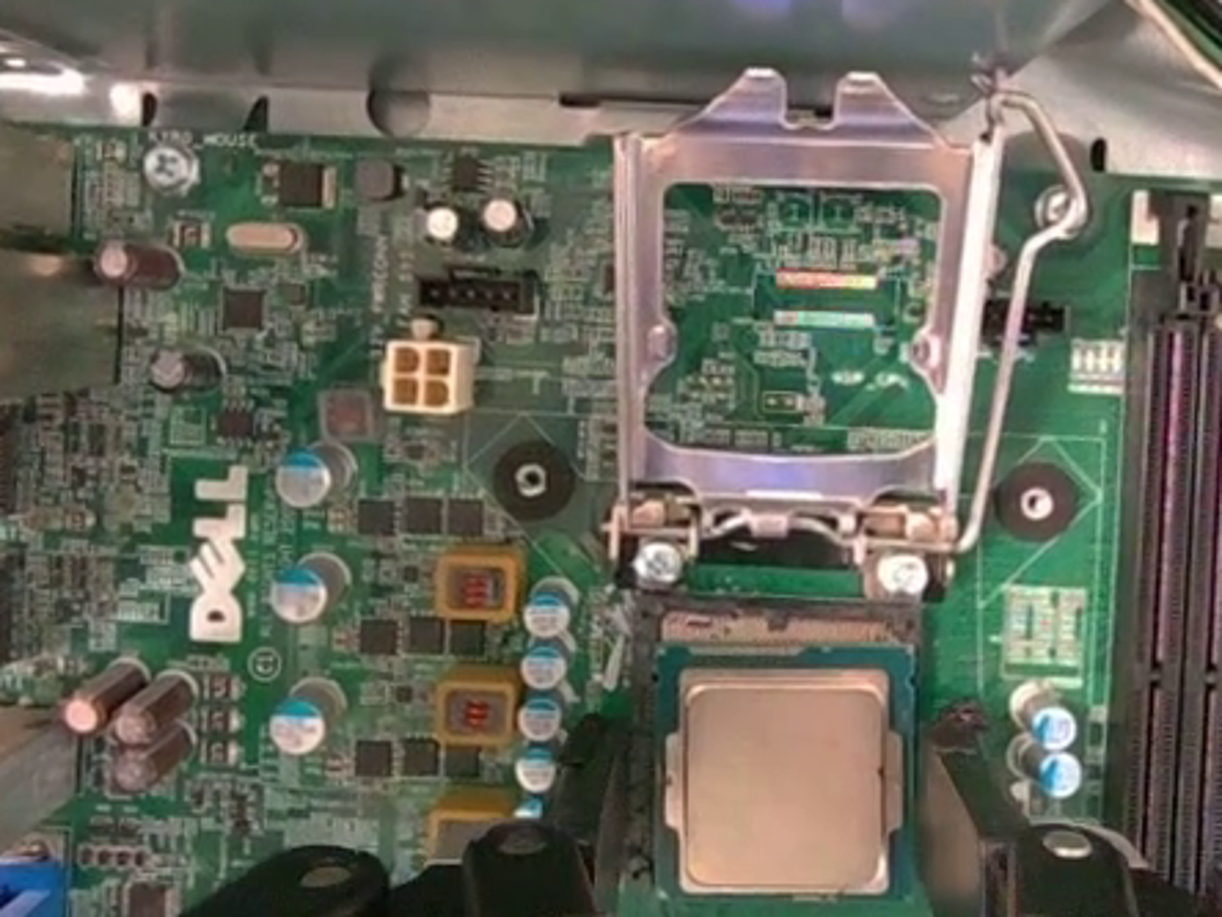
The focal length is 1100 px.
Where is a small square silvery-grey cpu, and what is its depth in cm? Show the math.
Location: (780, 783)
Edges: (783, 670), (783, 893)
Size in pixels = 893 − 670 = 223 px
True size ≈ 3.2 cm
Distance = focal length × true size ÷ size in pixels = 1100 × 3.2 ÷ 223 = 15.8 cm
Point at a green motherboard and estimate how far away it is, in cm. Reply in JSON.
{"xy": [1085, 601], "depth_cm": 16.3}
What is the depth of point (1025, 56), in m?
0.131
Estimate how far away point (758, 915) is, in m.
0.162
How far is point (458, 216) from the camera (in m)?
0.151
